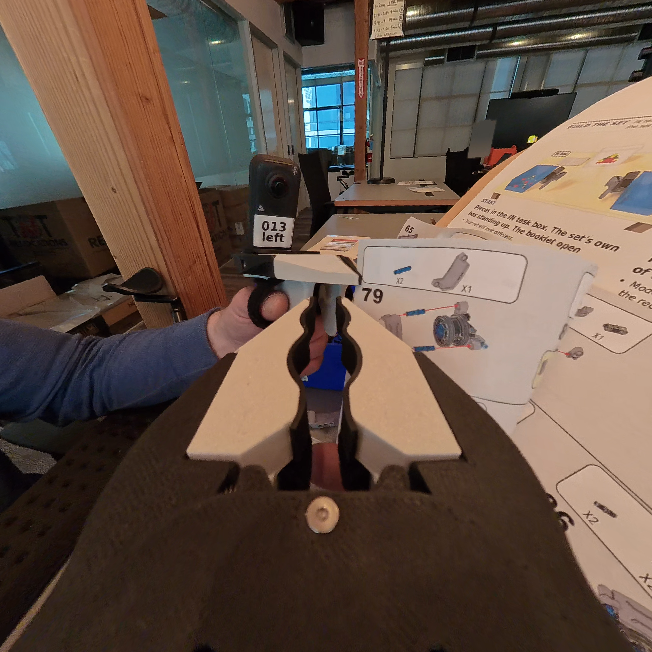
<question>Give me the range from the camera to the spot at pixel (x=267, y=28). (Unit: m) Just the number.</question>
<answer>3.65</answer>
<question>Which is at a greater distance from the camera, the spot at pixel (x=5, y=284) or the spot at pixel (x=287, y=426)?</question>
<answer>spot at pixel (x=5, y=284)</answer>
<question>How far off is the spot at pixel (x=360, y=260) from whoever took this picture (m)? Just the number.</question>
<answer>0.15</answer>
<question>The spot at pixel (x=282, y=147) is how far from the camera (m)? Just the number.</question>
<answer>4.60</answer>
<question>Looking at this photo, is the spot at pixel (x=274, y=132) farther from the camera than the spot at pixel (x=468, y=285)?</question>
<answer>Yep.</answer>
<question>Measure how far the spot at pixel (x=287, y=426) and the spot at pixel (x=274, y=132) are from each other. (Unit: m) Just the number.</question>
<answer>5.36</answer>
